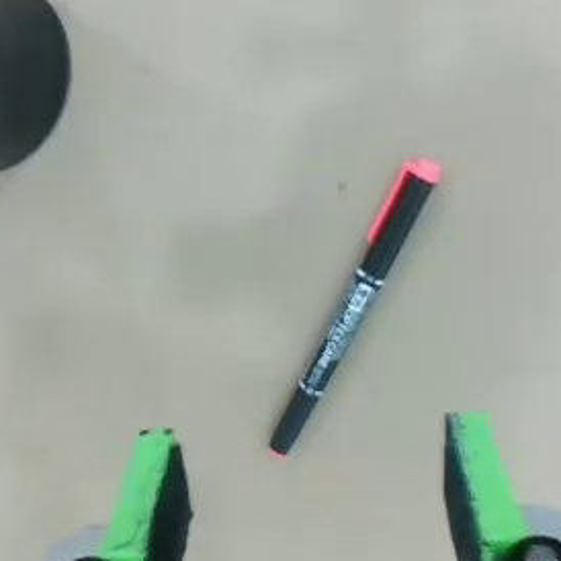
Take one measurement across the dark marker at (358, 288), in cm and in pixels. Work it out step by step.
True size ~ 13.0 cm
Edge pixels: (272, 448), (428, 160)
Size in pixels = sqrt((428 - 272)**2 + (448 - 160)**2) = 328 px
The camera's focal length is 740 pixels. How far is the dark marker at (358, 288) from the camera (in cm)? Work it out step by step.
Distance = focal length * true size / size in pixels = 740 * 13.0 / 328 = 29.3 cm
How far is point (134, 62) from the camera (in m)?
0.264
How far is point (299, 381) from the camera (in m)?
0.293
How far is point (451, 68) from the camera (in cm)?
26.0
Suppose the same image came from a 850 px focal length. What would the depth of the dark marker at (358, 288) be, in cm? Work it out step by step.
Distance = focal length * true size / size in pixels = 850 * 13.0 / 328 = 33.7 cm
